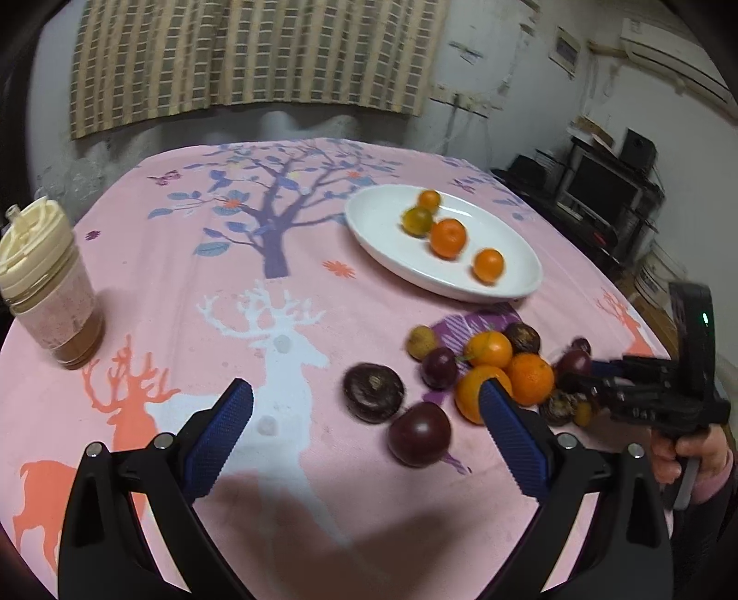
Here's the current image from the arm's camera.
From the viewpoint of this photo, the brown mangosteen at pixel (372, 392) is 16.9 cm away.
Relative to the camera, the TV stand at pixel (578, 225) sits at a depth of 89.4 cm.
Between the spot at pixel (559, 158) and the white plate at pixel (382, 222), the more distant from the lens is the spot at pixel (559, 158).
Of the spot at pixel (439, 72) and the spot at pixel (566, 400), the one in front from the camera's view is the spot at pixel (566, 400).
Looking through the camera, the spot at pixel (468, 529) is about 12.2 cm away.
